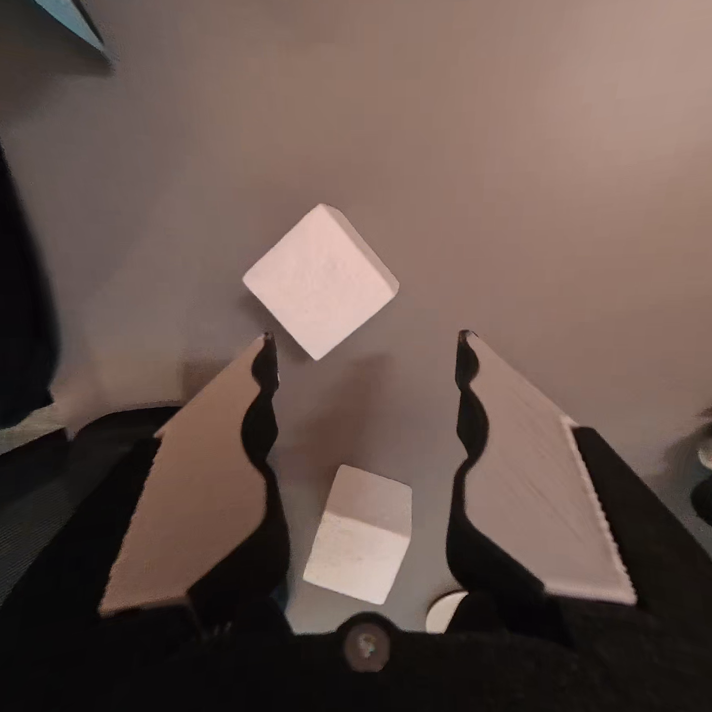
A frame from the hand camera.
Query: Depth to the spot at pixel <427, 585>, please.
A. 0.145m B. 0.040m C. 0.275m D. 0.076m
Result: C
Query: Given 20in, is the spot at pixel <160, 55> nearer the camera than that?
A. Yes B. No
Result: A
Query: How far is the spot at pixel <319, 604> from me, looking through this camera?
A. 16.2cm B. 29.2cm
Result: B
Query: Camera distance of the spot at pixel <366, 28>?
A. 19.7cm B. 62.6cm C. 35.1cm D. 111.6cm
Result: A
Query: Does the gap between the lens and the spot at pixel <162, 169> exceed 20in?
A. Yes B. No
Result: B
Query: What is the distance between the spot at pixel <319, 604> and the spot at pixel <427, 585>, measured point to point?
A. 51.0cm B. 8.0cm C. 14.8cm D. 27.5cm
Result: B
